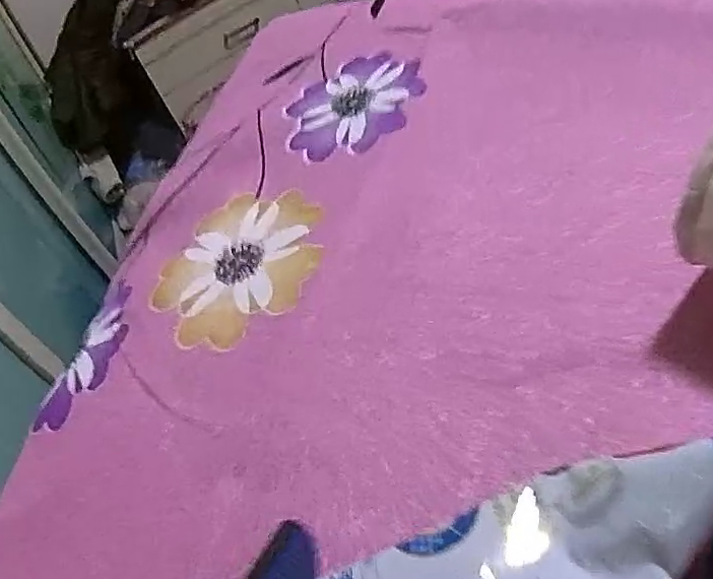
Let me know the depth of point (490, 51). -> about 9.8 inches
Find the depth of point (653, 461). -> about 4.0 inches
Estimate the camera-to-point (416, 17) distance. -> about 11.3 inches
